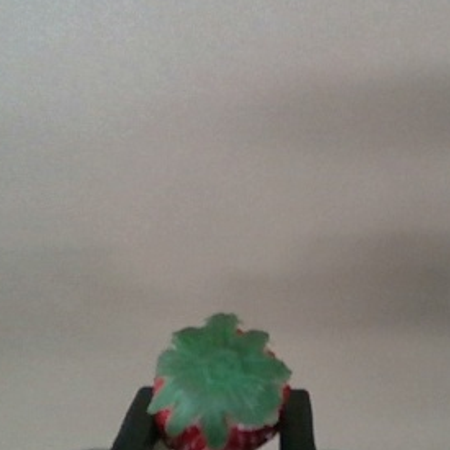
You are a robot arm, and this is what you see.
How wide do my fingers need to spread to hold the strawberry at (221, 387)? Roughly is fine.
3 cm

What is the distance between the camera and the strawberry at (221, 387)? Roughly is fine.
14 cm

